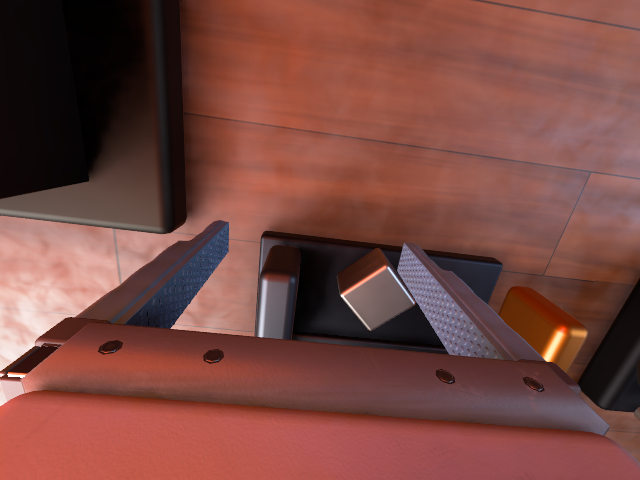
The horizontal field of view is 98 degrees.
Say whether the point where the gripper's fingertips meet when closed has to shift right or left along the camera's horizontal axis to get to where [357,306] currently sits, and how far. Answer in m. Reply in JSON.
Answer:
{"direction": "right", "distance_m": 0.035}

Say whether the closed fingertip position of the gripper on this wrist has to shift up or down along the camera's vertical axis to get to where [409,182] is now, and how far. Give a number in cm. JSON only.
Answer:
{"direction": "up", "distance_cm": 5.9}

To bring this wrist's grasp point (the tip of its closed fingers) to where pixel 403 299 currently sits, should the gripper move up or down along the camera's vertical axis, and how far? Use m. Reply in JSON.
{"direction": "down", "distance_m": 0.046}

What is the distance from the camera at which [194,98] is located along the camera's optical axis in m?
0.23

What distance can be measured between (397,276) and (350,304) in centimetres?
4.6

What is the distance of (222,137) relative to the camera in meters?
0.24

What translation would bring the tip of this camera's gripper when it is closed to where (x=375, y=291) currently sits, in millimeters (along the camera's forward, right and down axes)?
(26, 50, 38)

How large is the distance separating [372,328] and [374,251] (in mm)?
69

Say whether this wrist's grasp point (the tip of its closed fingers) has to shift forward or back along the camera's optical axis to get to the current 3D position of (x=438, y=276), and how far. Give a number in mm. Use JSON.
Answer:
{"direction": "back", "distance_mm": 51}

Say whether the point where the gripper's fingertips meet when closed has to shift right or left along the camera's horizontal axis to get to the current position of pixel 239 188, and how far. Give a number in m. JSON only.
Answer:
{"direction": "left", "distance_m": 0.072}

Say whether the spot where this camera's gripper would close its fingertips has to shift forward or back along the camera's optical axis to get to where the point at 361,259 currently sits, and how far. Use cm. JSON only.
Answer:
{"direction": "forward", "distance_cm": 5.2}

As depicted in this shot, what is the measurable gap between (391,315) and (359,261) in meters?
0.06

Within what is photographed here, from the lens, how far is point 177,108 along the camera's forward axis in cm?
21.8

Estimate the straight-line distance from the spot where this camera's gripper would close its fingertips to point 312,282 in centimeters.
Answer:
7.7

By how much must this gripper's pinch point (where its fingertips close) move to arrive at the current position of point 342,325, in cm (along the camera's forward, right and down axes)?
(8.6, 2.7, 8.5)

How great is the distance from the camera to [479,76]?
231 mm

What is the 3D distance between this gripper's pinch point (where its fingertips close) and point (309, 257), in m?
0.06

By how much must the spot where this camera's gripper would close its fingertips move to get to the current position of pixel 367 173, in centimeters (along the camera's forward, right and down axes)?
(4.9, 4.7, -6.7)

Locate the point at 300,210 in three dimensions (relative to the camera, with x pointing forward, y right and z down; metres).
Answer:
(0.268, -0.019, -0.028)

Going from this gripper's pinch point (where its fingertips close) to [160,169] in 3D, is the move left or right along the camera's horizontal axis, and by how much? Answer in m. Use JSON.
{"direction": "left", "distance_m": 0.120}
